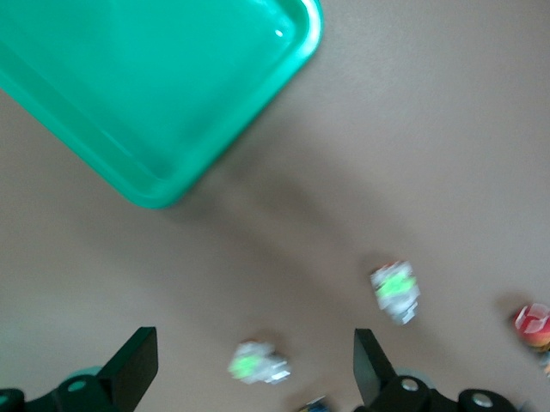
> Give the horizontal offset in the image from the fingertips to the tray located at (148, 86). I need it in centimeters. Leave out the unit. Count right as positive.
-12.1
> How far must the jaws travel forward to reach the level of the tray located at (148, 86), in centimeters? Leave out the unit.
18.6
